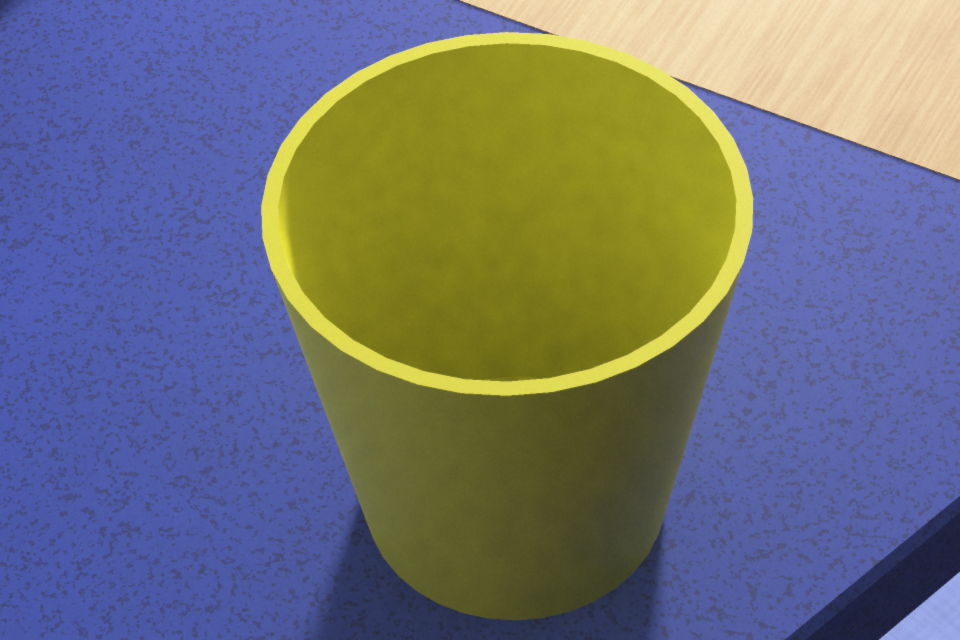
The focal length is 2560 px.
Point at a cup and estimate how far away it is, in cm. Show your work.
Position in the image: (507, 276)
Edges: (395, 571), (562, 37)
Size in the image = sqrt((562 - 395)**2 + (571 - 37)**2) = 560 px
Physical size ~ 11.1 cm
Distance = focal length * physical size / size in the image = 2560 * 11.1 / 560 = 50.7 cm
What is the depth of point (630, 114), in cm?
48.6
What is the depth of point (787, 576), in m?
0.511
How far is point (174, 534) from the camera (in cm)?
52.1
